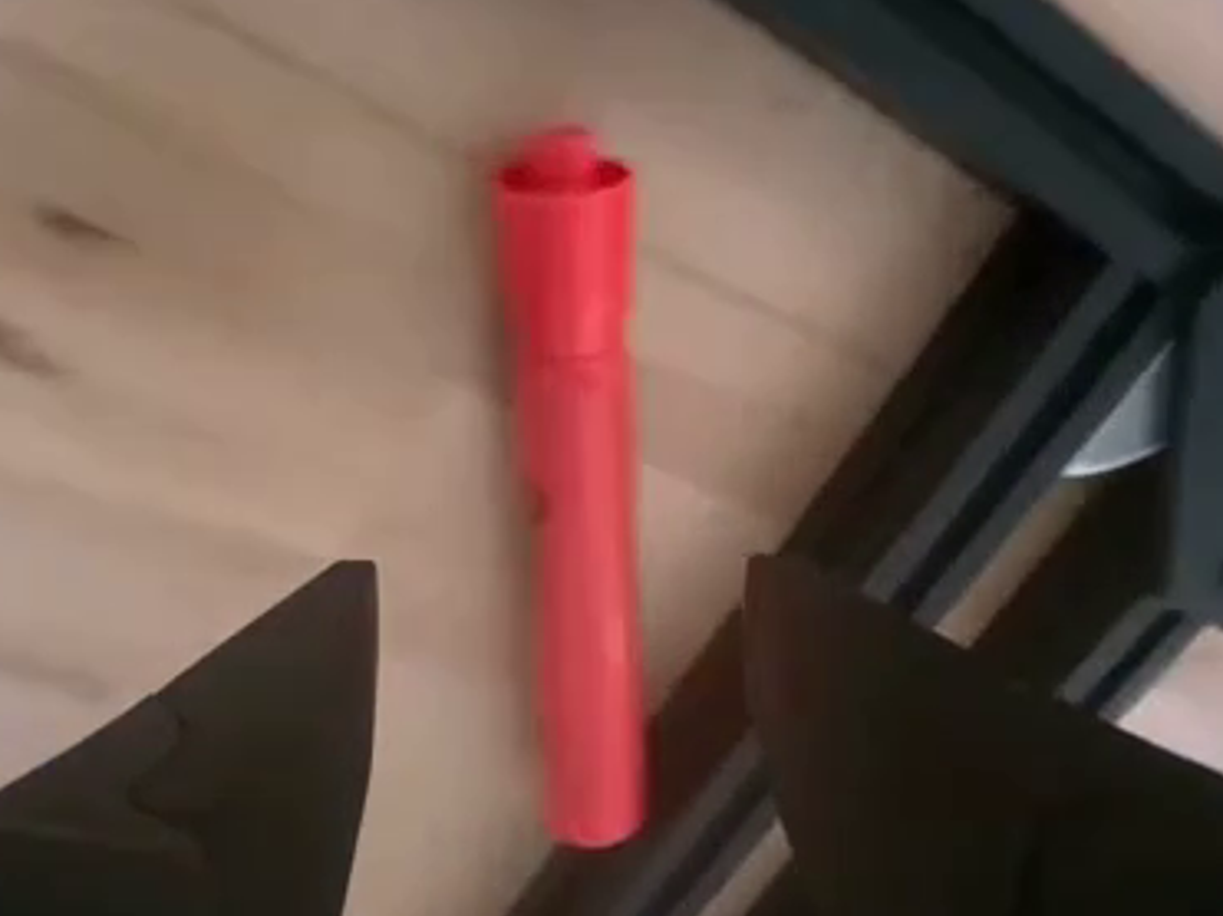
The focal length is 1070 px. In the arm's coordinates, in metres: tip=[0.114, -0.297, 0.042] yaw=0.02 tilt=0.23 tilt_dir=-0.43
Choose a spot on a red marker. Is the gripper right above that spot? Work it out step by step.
Red marker: pixel (562, 192)
Spot straight below the gripper: (454, 371)
Error right in the image ~ 0.012 m
Error up in the image ~ 0.030 m
Image right, in the arm's axes = (cos(yaw), sin(yaw)) = (cos(0.02), sin(0.02)) = (1.000, 0.020)
Image up, in the arm's axes = (-sin(yaw), cos(yaw)) = (-0.020, 1.000)
Move = error right * image right + error up * image up = 0.012 * (1.000, 0.020) + 0.030 * (-0.020, 1.000) = (0.011, 0.030) m
New position = tip + move = (0.114, -0.297) + (0.011, 0.030) = (0.125, -0.267) m
Distance to move = sqrt(0.011**2 + 0.030**2) = 0.032 m
Lined up (within 0.02 m)? 0.032 >= 0.02, so no
